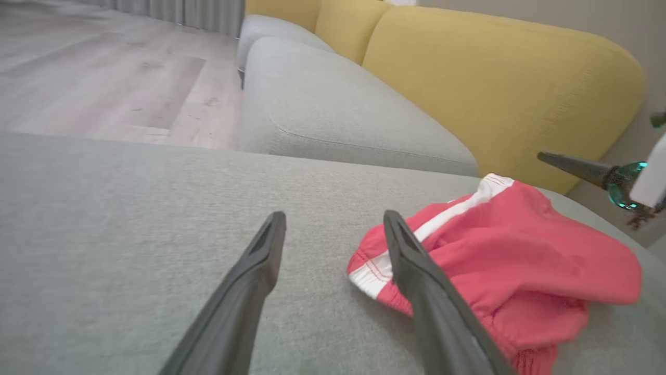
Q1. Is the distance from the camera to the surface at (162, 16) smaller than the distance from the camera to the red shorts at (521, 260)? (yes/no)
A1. no

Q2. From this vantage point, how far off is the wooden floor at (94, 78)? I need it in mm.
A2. 1132mm

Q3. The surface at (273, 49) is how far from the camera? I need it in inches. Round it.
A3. 38in

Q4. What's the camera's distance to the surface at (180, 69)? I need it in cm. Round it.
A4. 152cm

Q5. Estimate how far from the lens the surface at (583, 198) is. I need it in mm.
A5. 721mm

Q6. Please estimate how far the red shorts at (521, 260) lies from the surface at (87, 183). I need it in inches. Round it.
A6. 13in

